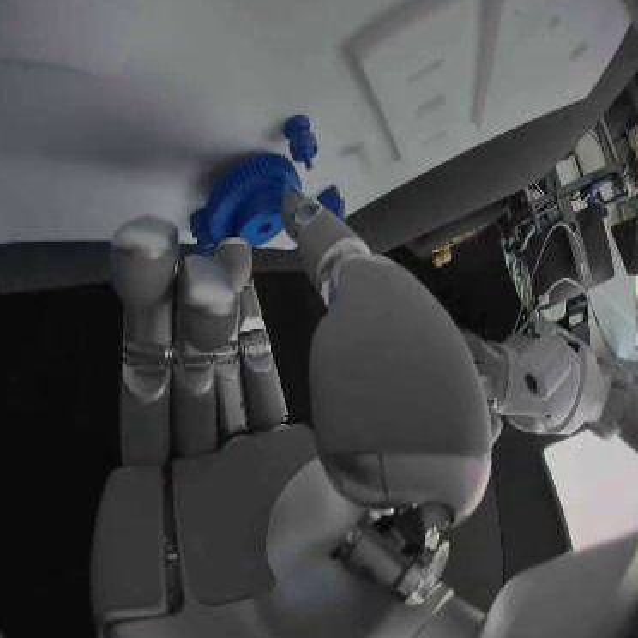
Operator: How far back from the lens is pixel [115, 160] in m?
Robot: 0.06 m
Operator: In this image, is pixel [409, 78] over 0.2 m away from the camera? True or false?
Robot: false
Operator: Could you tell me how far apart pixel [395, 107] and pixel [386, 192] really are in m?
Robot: 0.13 m
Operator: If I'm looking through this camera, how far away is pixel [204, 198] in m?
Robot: 0.12 m
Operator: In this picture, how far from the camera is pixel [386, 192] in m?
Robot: 0.22 m
